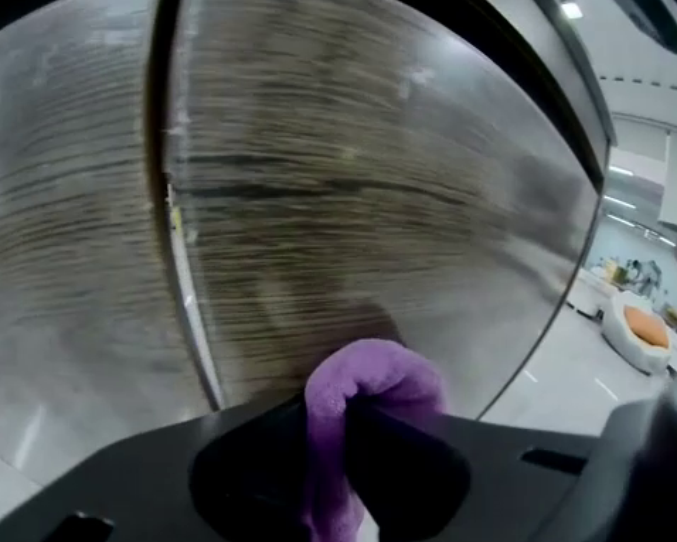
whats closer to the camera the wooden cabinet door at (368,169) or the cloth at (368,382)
Looking at the wooden cabinet door at (368,169) and the cloth at (368,382), the camera sits closer to the wooden cabinet door.

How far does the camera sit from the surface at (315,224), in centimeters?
The camera is separated from the surface at (315,224) by 6.3 cm.

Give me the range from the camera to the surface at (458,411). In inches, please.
From the lens, the surface at (458,411) is about 8.2 in away.

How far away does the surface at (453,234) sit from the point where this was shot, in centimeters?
In camera coordinates, the surface at (453,234) has a depth of 8.6 cm.

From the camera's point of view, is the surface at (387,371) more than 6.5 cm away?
Yes.

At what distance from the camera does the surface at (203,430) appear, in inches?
From the viewpoint of this photo, the surface at (203,430) is 1.9 in away.

